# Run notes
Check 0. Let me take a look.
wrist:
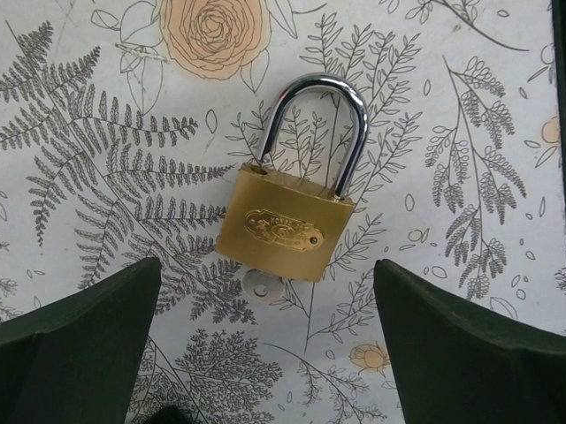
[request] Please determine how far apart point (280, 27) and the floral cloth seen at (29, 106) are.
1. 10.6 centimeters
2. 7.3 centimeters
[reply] 1
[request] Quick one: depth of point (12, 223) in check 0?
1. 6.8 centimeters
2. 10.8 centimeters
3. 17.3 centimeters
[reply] 3
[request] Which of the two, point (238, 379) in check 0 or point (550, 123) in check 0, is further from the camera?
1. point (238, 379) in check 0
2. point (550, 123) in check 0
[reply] 1
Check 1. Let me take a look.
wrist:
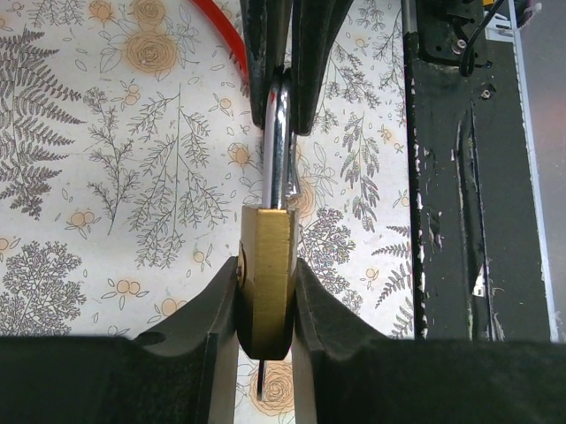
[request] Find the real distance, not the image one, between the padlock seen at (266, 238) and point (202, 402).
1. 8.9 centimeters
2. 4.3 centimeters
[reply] 2
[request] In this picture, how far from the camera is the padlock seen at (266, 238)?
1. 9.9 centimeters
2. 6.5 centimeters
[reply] 1
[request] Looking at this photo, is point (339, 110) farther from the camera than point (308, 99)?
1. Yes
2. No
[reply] 1
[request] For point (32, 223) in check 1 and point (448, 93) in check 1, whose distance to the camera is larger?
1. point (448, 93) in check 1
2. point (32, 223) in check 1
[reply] 1
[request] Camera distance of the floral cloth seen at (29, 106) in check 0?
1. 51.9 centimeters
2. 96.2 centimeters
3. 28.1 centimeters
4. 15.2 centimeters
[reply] 4
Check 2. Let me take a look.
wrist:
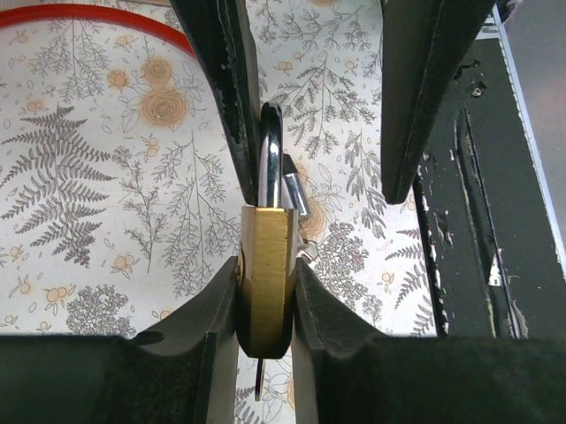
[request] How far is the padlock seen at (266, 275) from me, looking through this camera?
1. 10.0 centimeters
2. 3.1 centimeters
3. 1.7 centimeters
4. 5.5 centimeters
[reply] 1
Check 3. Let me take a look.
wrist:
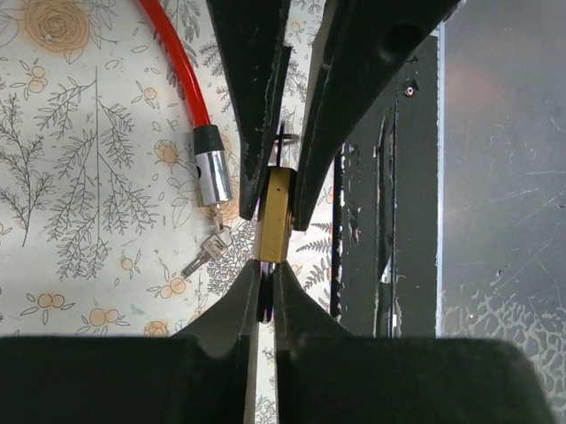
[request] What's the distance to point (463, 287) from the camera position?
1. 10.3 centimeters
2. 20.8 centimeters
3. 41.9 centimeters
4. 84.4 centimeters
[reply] 3
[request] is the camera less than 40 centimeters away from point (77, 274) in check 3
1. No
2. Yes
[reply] 2
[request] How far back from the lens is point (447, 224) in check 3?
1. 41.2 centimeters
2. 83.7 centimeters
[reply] 1
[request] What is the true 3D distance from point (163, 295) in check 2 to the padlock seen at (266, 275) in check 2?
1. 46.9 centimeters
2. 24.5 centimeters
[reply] 2
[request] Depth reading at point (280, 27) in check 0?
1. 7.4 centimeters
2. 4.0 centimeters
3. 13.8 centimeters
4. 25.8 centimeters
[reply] 3
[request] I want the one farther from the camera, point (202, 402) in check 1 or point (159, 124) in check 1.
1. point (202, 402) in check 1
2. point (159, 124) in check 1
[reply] 2
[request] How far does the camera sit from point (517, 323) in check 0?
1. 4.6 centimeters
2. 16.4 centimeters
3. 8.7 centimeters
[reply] 3
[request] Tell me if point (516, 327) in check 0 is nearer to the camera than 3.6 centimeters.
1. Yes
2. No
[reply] 2
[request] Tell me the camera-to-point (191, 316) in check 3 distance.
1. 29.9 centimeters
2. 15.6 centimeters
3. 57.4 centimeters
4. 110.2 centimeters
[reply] 1
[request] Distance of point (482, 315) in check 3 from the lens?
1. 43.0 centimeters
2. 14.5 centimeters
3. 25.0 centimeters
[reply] 1
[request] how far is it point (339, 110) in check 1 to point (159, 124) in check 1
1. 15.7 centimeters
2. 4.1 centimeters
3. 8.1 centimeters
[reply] 1
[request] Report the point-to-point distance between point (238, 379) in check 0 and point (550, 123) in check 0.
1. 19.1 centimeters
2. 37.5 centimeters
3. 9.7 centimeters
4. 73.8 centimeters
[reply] 1
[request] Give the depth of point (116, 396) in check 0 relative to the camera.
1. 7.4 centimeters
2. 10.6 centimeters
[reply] 2
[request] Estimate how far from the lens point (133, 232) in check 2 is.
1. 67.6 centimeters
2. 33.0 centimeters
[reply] 2
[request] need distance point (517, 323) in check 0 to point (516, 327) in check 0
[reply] 0.3 centimeters.
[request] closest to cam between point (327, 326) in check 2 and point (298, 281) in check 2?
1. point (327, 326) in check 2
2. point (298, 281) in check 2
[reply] 1
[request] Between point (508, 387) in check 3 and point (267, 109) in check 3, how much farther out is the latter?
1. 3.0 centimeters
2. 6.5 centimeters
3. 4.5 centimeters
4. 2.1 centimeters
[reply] 2
